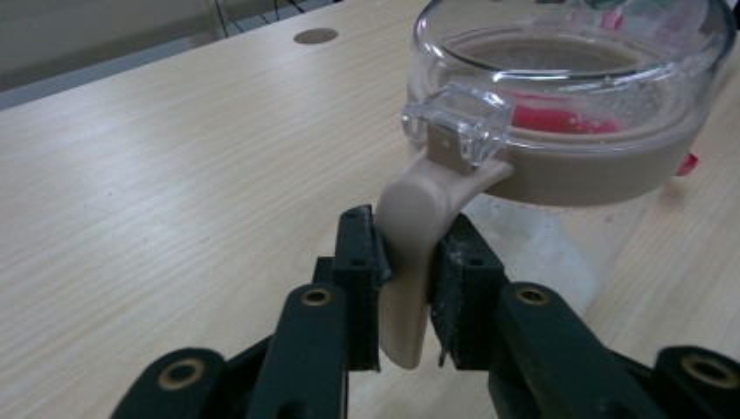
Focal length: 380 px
the spot at (54, 393) depth (from camera): 5.7 inches.
the beige handle at (411, 254) z distance from camera: 3.0 inches.
depth of the spot at (732, 149): 8.8 inches.
depth at the spot at (424, 110): 2.7 inches.
distance from camera to the spot at (442, 112): 2.7 inches.
far object the spot at (219, 238) vs the spot at (461, 194): The spot at (219, 238).
the beige handle at (411, 254) to the spot at (732, 149) straight line: 10.2 inches.
